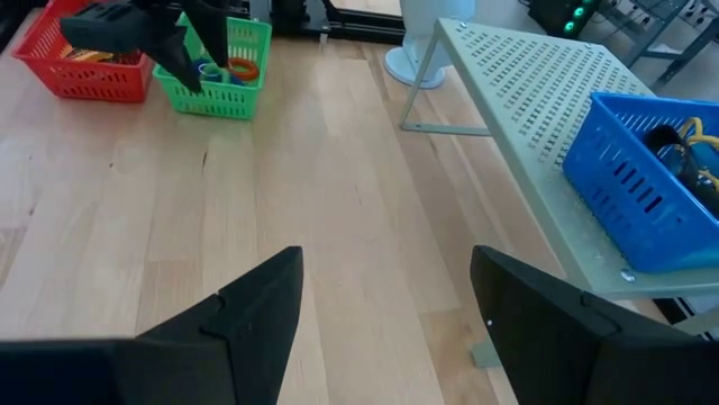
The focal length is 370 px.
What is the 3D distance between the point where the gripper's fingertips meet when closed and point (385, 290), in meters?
0.248

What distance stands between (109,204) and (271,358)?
0.340 m

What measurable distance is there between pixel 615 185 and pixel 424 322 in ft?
0.628

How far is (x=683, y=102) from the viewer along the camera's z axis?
254 mm

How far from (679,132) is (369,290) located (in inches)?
10.64

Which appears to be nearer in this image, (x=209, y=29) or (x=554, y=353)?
(x=554, y=353)

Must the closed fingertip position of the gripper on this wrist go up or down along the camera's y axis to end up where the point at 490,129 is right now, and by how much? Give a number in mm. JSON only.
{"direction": "up", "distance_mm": 76}

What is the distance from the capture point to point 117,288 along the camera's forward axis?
295 mm

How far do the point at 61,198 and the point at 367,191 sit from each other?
29.8 centimetres

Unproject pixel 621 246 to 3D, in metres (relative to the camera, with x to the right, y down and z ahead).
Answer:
(0.165, 0.029, 0.226)

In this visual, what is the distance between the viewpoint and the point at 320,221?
381 millimetres

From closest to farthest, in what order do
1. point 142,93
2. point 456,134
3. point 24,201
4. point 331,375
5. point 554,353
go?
1. point 554,353
2. point 331,375
3. point 24,201
4. point 142,93
5. point 456,134

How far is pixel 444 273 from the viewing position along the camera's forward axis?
1.225ft

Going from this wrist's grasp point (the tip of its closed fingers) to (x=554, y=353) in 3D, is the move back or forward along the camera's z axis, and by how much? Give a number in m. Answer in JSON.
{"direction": "back", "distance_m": 0.040}

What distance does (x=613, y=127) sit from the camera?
0.721 feet

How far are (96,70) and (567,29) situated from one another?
11.558 ft

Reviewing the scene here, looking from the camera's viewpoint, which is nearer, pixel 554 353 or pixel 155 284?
pixel 554 353

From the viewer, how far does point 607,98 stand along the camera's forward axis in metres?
0.234

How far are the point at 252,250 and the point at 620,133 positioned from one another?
29.9cm

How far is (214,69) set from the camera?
1.438 ft

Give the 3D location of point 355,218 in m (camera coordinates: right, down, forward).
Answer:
(-0.003, 0.020, 0.392)

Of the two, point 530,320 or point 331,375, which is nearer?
point 530,320

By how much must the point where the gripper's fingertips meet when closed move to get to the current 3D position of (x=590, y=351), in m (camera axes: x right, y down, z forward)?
(0.028, 0.007, -0.049)

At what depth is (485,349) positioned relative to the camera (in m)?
0.326

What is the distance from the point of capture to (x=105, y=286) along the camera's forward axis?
0.964ft

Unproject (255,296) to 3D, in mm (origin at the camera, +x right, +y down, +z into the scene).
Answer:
(-20, 19, 72)

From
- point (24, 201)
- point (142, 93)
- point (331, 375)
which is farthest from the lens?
point (142, 93)
